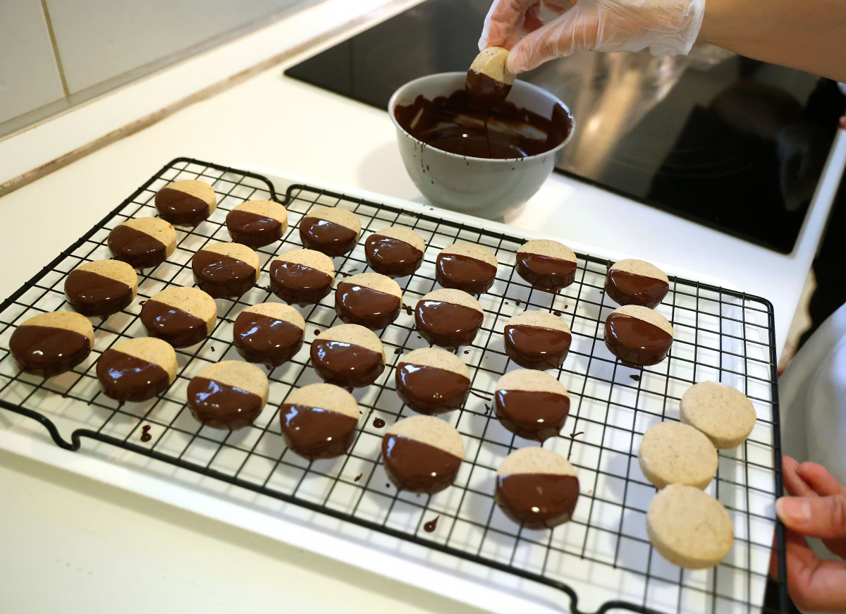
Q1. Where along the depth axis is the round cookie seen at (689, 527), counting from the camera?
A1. 49.2 cm

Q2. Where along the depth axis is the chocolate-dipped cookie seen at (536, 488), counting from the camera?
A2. 49.9 cm

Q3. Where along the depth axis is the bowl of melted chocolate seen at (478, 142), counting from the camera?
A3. 72.8 cm

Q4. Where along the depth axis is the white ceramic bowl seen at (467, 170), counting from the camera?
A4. 65.4 cm

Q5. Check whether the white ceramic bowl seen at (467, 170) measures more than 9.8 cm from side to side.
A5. Yes

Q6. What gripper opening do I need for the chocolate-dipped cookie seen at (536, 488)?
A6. 4.9 cm

